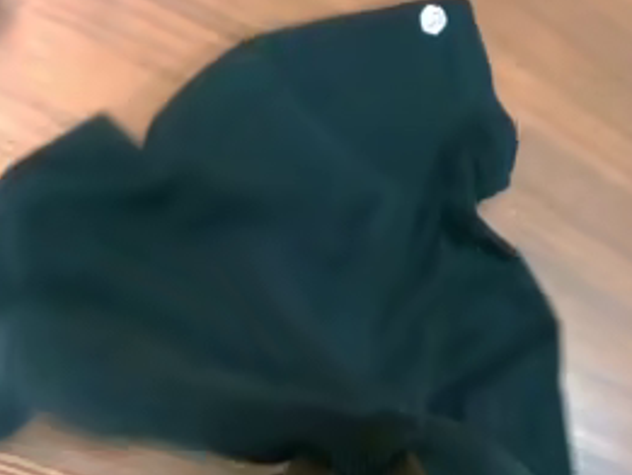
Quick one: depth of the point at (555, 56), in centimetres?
59.7
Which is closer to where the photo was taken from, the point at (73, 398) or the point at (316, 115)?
point at (73, 398)
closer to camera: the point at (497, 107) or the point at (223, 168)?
point at (223, 168)
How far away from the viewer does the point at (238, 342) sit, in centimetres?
44.6
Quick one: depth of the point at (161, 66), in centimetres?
46.2
